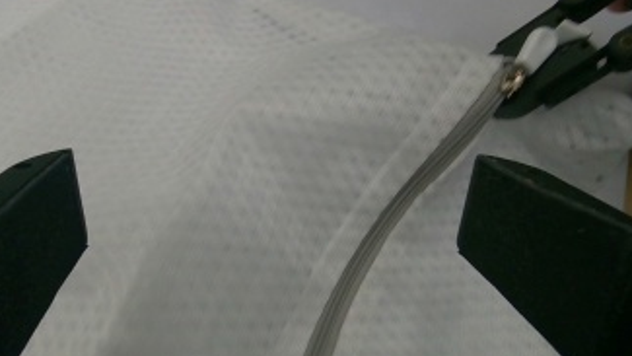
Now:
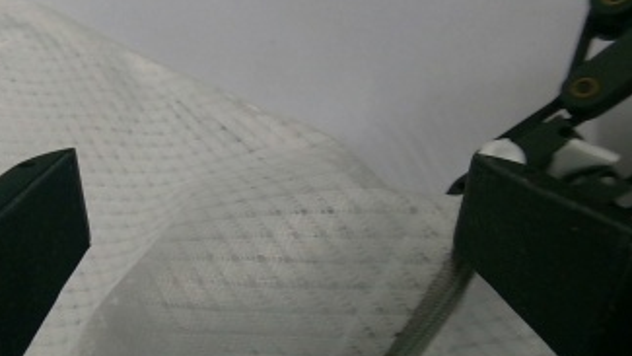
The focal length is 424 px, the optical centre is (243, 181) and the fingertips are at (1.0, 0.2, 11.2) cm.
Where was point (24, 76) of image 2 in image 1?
out of view
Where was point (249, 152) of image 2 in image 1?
[312, 45]
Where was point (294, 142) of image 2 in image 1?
[350, 32]
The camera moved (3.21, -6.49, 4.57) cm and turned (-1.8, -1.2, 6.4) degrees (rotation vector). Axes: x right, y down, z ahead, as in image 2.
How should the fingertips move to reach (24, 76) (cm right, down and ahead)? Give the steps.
In image 1: out of view, so can't triangulate
Depth ≈ 19.0 cm
Right of the camera = (x - centre x) * depth / focal length = (24 - 243) * 19.0 / 424 = -9.8 cm
Down from the camera = (y - centre y) * depth / focal length = (76 - 181) * 19.0 / 424 = -4.7 cm
From the fingertips = (right, down, depth) - fingertips = (-9.8, -4.7, 19.0) - (1.0, 0.2, 11.2) = (-10.8, -4.9, 7.8) cm
Is that point where the fingertips would close? no
